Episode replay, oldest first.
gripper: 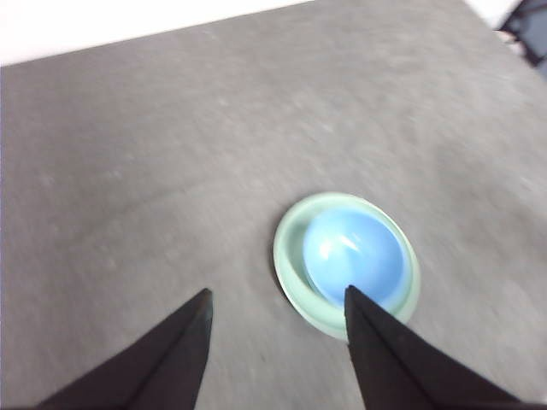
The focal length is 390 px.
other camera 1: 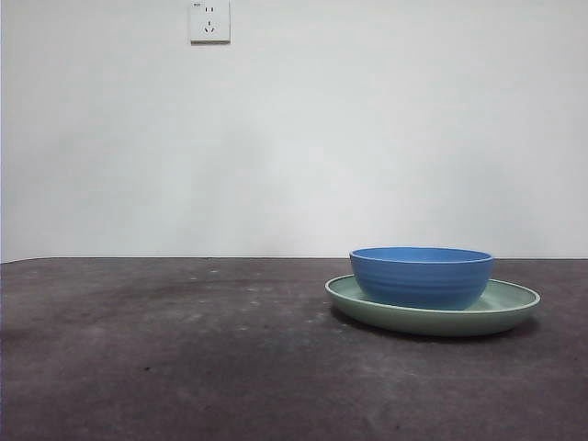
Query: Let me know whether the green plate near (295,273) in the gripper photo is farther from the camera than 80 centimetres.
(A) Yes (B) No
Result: B
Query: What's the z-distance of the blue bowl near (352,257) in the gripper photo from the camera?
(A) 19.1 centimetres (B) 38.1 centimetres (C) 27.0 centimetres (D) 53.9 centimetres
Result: D
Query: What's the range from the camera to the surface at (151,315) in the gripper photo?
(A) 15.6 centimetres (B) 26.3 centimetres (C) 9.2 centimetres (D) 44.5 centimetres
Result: D
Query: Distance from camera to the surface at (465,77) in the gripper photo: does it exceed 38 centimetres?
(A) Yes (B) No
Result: A
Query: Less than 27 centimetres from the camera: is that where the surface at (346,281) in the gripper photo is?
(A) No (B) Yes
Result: A
